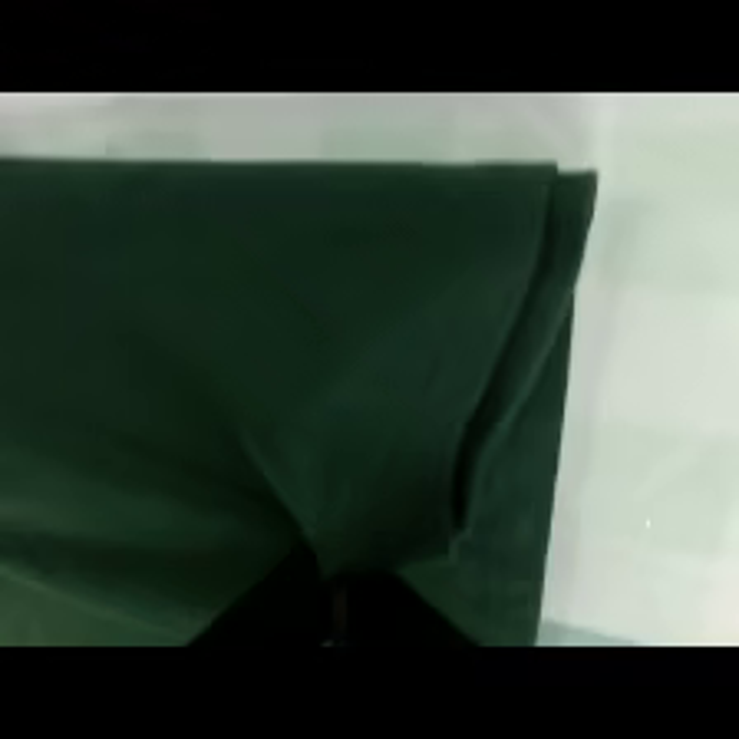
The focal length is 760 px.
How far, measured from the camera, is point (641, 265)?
7.60 inches

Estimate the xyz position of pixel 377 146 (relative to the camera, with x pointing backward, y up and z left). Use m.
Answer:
(-0.207, 0.072, -0.016)

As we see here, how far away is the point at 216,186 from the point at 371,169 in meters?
0.05

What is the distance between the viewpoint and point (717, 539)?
0.723 ft

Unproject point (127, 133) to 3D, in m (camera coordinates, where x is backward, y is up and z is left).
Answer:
(-0.240, 0.088, 0.061)

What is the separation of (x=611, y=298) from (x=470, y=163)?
2.04 inches

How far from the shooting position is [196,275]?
224 millimetres

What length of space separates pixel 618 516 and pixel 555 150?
0.11 meters

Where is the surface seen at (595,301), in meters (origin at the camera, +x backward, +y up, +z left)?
(-0.203, 0.029, -0.073)

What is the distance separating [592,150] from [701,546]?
0.12m

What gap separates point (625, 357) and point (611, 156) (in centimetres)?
5.4

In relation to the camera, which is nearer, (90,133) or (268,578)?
(268,578)

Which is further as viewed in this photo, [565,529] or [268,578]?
[565,529]

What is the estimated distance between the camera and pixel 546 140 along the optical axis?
0.19 meters

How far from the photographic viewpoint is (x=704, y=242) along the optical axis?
0.604 ft

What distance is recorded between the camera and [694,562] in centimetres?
22.8

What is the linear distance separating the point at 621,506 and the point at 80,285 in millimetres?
180

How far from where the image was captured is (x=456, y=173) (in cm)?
20.1

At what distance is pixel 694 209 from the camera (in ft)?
0.59

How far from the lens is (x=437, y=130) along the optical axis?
0.20 meters

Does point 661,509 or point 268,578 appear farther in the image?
point 661,509
